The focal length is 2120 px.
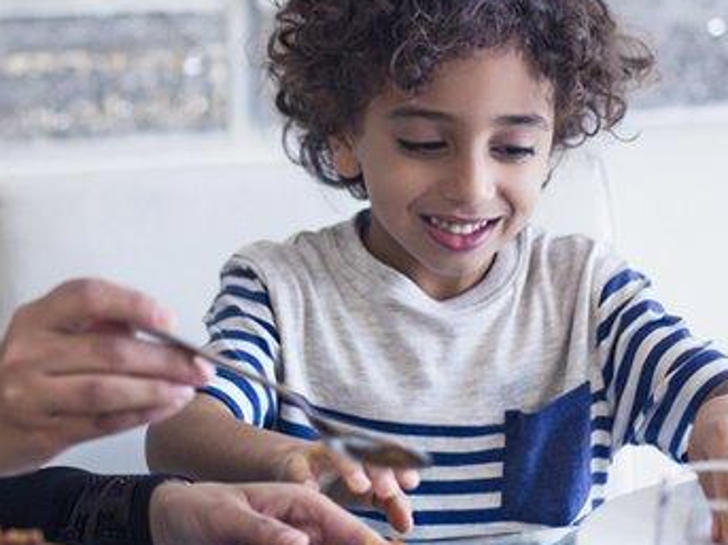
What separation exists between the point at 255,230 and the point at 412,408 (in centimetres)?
25

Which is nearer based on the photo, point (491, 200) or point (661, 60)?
point (491, 200)

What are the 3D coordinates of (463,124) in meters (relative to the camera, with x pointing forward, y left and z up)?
(1.70, -0.08, 0.12)

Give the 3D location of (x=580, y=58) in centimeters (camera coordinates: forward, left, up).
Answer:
(182, -19, 18)

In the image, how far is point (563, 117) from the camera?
1.85 m

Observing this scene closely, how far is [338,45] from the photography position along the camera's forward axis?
6.08 ft

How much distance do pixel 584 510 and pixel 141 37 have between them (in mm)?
1244

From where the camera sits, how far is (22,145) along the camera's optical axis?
2768mm

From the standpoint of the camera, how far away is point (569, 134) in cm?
189

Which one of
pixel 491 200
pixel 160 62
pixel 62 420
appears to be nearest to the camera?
pixel 62 420

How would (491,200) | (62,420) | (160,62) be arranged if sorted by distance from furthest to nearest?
(160,62) > (491,200) > (62,420)

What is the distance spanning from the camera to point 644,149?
3045 millimetres

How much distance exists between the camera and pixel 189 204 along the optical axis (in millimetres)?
1877

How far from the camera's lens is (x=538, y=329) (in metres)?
1.81

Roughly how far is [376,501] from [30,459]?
0.35 metres

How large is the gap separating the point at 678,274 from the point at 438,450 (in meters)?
1.40

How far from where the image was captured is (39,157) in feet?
9.12

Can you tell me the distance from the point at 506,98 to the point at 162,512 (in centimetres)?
48

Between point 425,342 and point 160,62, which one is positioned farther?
point 160,62

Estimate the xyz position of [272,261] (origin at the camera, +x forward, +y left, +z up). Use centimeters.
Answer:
(180, 8, 1)

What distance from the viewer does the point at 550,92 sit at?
1785 millimetres

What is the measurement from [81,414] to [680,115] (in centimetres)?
199

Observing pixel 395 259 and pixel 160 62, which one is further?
pixel 160 62
